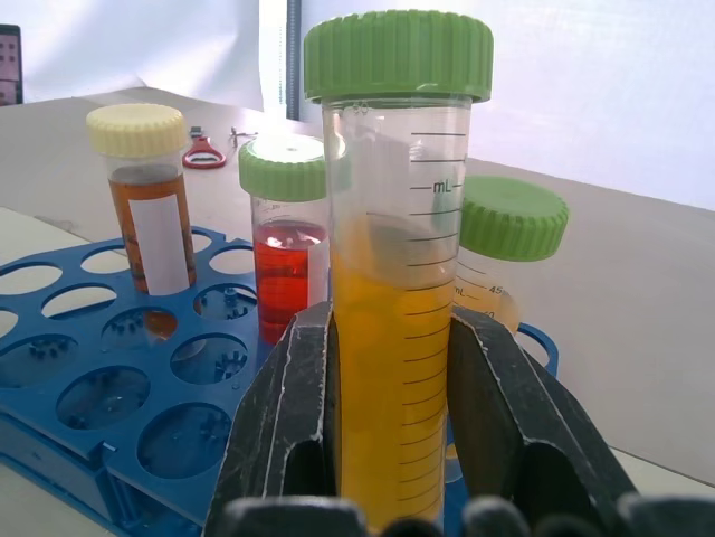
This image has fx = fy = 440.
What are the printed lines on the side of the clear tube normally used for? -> They are used to measure the volume of liquid inside the tube.
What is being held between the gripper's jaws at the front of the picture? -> It is a clear plastic screw-top tube partly filled with yellow-orange liquid.
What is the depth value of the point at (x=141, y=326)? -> 192mm
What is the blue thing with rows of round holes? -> It is a plastic rack for holding tubes.
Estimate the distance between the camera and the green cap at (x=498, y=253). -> 125mm
